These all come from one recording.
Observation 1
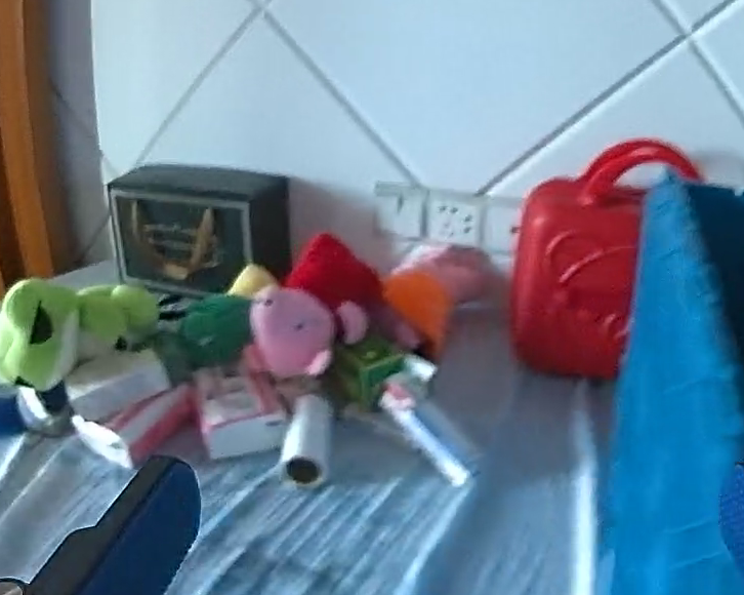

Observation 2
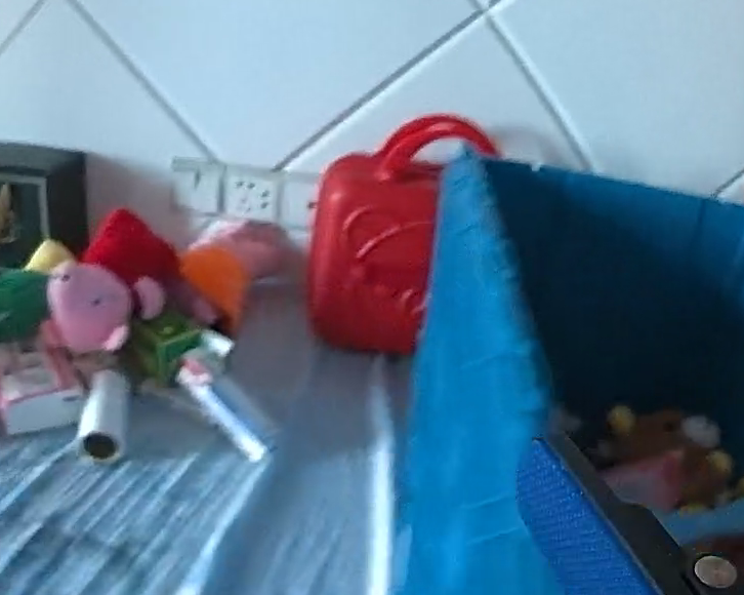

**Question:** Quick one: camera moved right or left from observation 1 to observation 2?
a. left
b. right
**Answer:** b

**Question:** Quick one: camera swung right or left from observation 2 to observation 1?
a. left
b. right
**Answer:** a

